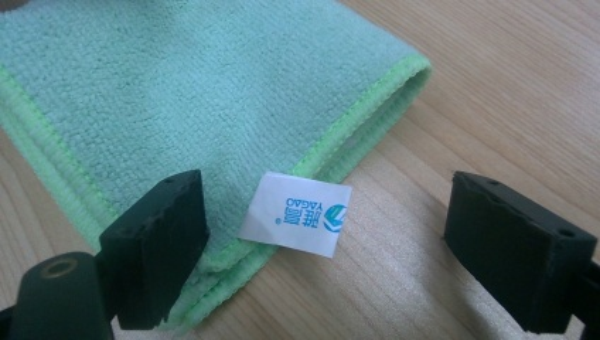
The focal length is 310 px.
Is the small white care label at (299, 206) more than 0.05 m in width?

No.

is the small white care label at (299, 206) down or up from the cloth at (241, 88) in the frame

Down.

